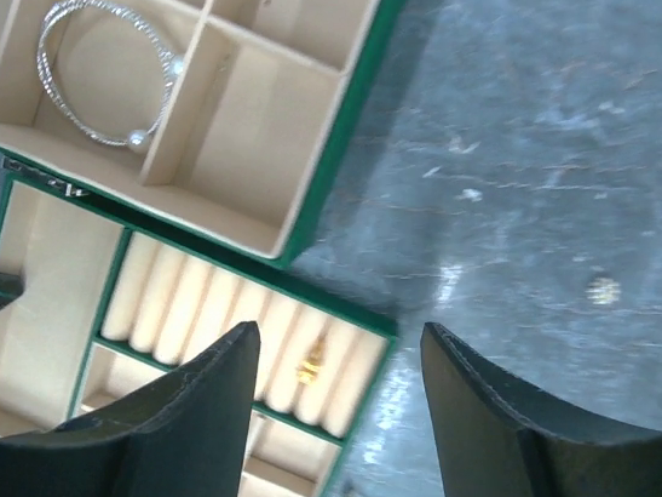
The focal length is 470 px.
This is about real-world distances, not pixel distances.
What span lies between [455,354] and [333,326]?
13.3 centimetres

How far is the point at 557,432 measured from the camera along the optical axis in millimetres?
64

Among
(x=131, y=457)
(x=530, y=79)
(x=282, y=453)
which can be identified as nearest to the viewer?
(x=131, y=457)

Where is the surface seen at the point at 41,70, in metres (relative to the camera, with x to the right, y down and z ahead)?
(-0.143, -0.088, 0.240)

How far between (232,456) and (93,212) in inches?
6.83

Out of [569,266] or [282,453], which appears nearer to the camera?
[569,266]

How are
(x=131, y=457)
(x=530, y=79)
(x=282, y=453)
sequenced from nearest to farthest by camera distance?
1. (x=131, y=457)
2. (x=530, y=79)
3. (x=282, y=453)

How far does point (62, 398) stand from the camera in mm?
282

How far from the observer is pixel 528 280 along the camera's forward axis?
24.2cm

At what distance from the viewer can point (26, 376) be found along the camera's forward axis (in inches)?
11.14

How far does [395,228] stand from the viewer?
24.6 centimetres

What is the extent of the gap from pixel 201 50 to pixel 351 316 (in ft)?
0.463

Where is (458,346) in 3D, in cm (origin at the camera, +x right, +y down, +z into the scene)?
(3.2, 2.4, 11.6)

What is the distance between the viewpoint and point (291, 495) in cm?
25.9

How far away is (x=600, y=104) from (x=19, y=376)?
1.157 feet

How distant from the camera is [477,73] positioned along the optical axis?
0.753ft

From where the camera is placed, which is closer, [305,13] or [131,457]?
[131,457]

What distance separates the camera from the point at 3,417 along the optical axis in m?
0.283

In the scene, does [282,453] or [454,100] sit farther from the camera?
[282,453]

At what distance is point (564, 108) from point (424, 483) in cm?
21.6

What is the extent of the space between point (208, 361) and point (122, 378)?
197 millimetres

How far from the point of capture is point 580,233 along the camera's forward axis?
0.235m

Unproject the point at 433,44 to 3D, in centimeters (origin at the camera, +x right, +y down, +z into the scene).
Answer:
(5.0, -9.8, 23.0)
